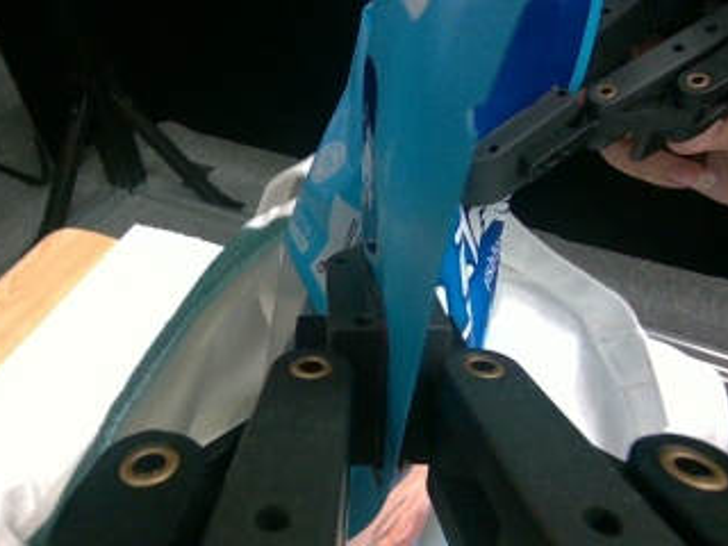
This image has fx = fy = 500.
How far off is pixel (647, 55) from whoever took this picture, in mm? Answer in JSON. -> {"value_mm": 153}
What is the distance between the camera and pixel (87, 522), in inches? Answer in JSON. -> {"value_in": 1.8}
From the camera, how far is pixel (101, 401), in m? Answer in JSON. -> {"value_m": 0.320}
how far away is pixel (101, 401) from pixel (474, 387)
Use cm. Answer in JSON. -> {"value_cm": 32.3}
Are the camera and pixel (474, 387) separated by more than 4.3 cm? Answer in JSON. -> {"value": true}
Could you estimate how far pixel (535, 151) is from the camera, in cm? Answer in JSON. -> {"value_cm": 15.2}
